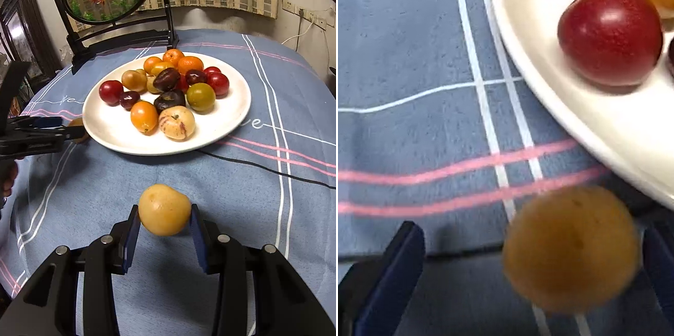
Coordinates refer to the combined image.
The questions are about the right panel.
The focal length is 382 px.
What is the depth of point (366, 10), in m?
0.191
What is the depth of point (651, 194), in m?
0.105
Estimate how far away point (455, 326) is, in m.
0.118
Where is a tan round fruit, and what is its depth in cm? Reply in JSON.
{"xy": [570, 248], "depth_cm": 10.7}
